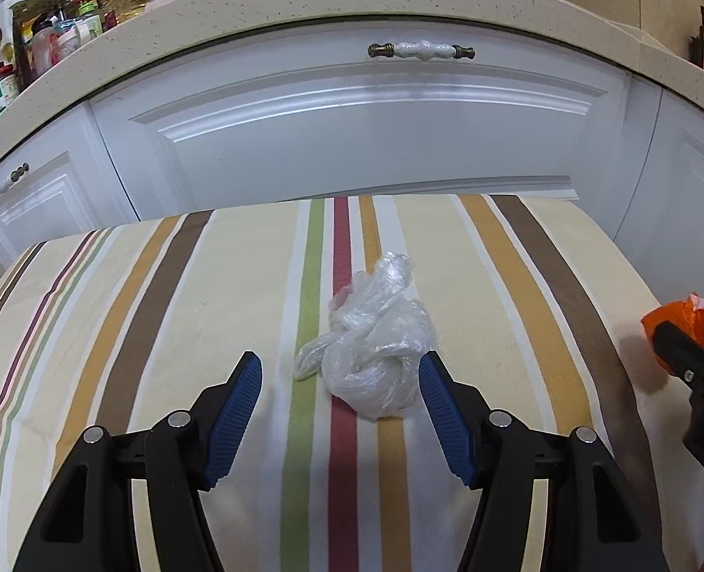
[request] How far is the spot at (218, 212) from me, looking through this camera? Round it.
[reply] 0.26 m
[request] How far is the white cabinets near (356, 140) from me, looking through this camera? Round it.
[reply] 0.33 m
[request] How far is the striped table near (163, 337) from me, looking through this camera? Round it.
[reply] 0.17 m
[request] How far is the spot at (347, 91) from me, looking through this camera? Round it.
[reply] 0.29 m
[request] How far is the spot at (494, 352) from me, looking through this camera? Round it.
[reply] 0.15 m
[request] How far is the spot at (367, 530) from me, looking through this camera? Round it.
[reply] 0.10 m
[request] Which is the more distant of the spot at (386, 422) and the spot at (280, 151)?
[reply] The spot at (280, 151)
[request] How much is the distance from the white cabinets near (356, 140) to the striped table near (163, 337)? Round it.
[reply] 0.29 m
